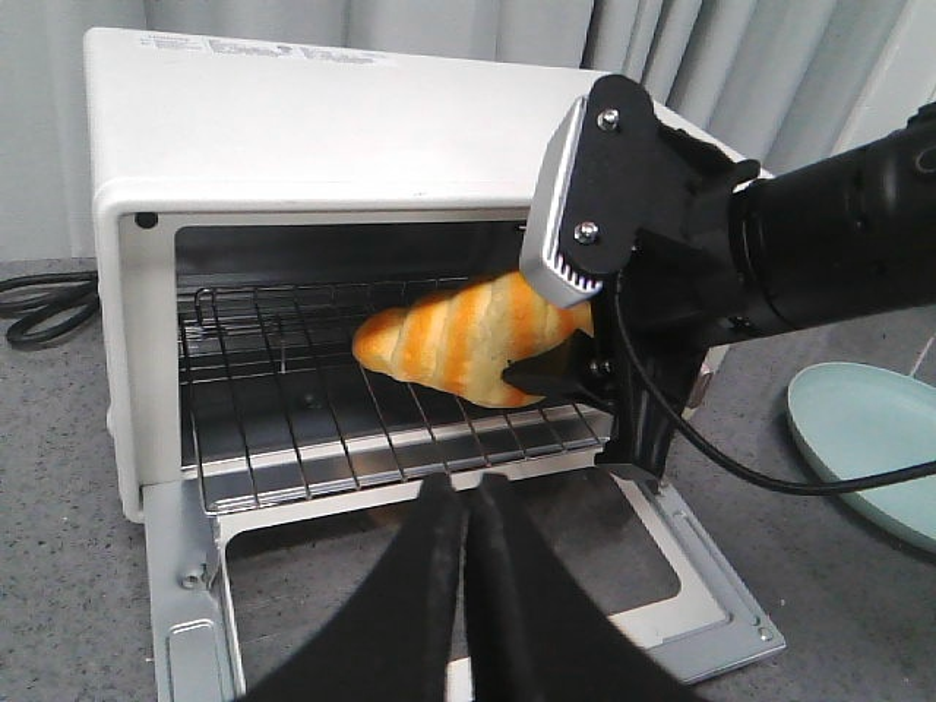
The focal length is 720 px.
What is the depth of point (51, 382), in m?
0.452
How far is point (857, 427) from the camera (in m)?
0.561
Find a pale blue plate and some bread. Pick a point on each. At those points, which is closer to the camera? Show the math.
Pale blue plate: at (863, 420), depth ≈ 57.1 cm
Bread: at (454, 342), depth ≈ 37.5 cm
Comparison: 37.5 < 57.1
Closer: bread
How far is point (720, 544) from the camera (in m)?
0.446
